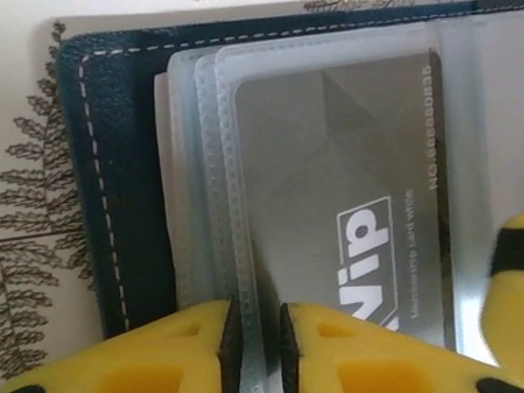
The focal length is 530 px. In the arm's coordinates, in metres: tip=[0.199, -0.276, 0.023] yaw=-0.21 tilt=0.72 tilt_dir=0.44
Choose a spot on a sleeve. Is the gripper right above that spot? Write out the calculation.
Sleeve: at (216, 199)
Going straight down, the gripper lands at: (256, 324)
Offset right in the image ≈ -0.008 m
Offset up in the image ≈ 0.024 m
Image right, in the arm's axes = (cos(yaw), sin(yaw)) = (cos(-0.21), sin(-0.21)) = (0.978, -0.208)
Image up, in the arm's axes = (-sin(yaw), cos(yaw)) = (0.208, 0.978)
Move = offset right × image right + offset up × image up = -0.008 × (0.978, -0.208) + 0.024 × (0.208, 0.978) = (-0.003, 0.025) m
Goal = tip + move = (0.199, -0.276) + (-0.003, 0.025) = (0.196, -0.251) m
Distance to move = √((-0.003)² + 0.025²) = 0.025 m
Lined up (within 0.02 m)? 0.025 ≥ 0.02, so no
